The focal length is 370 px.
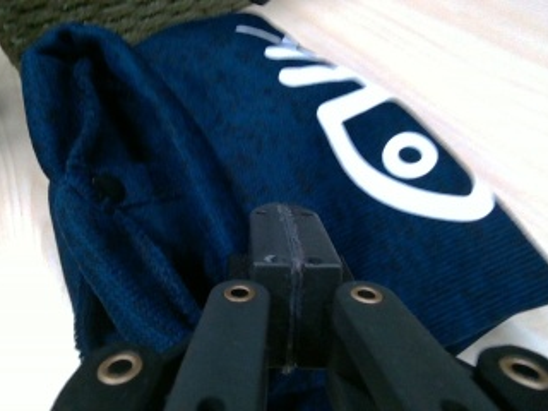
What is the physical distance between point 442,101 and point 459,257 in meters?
0.149

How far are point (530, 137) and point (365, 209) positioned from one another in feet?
0.509

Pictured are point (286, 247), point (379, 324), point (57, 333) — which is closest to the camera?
point (379, 324)

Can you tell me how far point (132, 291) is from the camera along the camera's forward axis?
0.317 feet

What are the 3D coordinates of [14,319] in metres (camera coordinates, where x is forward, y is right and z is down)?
(0.172, -0.128, 0.056)

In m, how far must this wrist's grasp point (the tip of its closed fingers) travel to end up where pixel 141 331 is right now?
0.047

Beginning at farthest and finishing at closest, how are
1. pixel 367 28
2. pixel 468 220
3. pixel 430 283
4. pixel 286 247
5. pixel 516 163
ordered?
1. pixel 367 28
2. pixel 516 163
3. pixel 468 220
4. pixel 430 283
5. pixel 286 247

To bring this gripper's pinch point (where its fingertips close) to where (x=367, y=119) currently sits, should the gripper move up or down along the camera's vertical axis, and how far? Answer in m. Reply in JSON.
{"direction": "up", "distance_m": 0.043}

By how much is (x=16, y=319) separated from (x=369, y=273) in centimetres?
16.8

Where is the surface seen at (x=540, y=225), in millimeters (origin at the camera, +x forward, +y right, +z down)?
(193, 130, 10)

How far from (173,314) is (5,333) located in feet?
0.421

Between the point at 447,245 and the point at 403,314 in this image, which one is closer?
the point at 403,314

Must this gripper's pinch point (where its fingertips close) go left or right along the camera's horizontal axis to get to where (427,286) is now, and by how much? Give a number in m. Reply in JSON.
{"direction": "right", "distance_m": 0.047}

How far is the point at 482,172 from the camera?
0.214 meters

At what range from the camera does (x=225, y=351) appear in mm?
54

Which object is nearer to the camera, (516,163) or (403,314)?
(403,314)

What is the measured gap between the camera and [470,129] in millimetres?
234

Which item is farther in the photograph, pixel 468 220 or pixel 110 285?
pixel 468 220

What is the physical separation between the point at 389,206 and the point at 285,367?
0.077 meters

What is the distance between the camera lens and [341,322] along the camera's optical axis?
66 millimetres

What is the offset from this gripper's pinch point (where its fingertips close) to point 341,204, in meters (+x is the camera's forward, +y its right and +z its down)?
(0.024, 0.025, -0.007)

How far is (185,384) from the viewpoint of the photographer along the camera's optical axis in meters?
0.048

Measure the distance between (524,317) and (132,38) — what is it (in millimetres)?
327

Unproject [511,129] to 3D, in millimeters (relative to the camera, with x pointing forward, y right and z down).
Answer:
(233, 140, -45)

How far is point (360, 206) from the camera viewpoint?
0.443ft

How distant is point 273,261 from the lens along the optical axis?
3.07 inches

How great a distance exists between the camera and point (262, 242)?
8.6 cm
